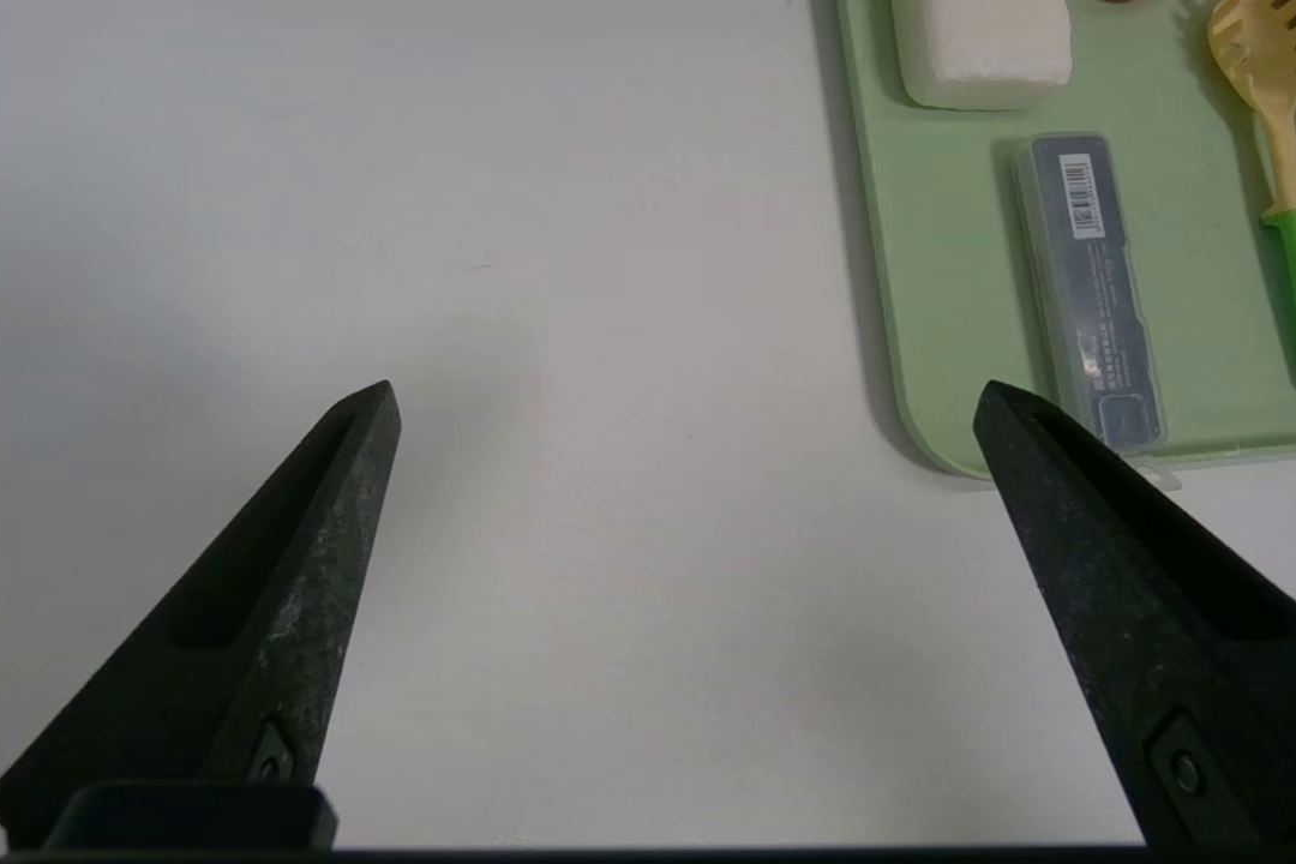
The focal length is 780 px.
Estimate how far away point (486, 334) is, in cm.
27.8
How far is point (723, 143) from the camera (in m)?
0.30
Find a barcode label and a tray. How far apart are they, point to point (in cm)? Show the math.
Barcode label: pixel (1086, 220), depth ≈ 29.6 cm
Tray: pixel (1150, 97), depth ≈ 32.5 cm
Gap in the image plane ≈ 7.5 cm
Depth gap = 32.5 − 29.6 = 2.9 cm
Total distance = √(gap in the image plane² + depth gap²) = √(7.5² + 2.9²) = 8.0 cm
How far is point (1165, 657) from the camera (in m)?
0.08
